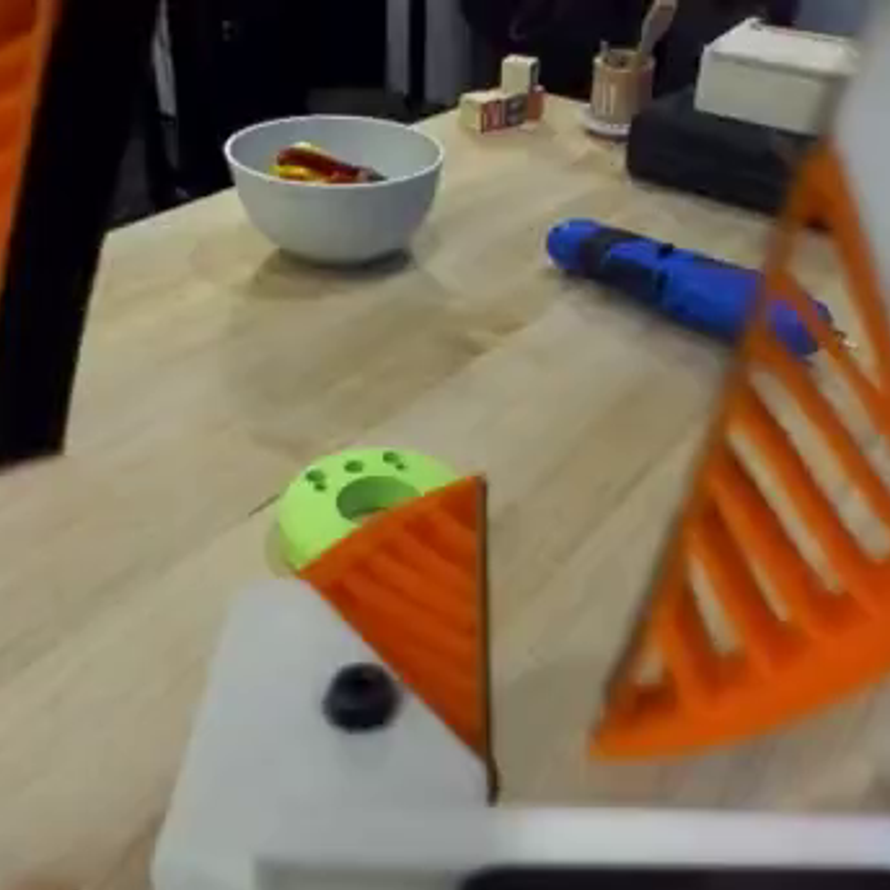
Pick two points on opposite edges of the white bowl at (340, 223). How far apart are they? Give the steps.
True size ≈ 13.2 cm
Edge pixels: (236, 188), (435, 188)
Size in pixels = 435 - 236 = 199 px
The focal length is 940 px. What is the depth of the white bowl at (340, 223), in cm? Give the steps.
Distance from the camera = focal length · true size / size in pixels = 940 · 13.2 / 199 = 62.4 cm
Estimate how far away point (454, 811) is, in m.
0.11
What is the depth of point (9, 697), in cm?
35.2
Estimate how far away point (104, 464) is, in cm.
47.0
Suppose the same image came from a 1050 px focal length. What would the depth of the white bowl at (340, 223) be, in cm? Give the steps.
Distance from the camera = focal length · true size / size in pixels = 1050 · 13.2 / 199 = 69.6 cm
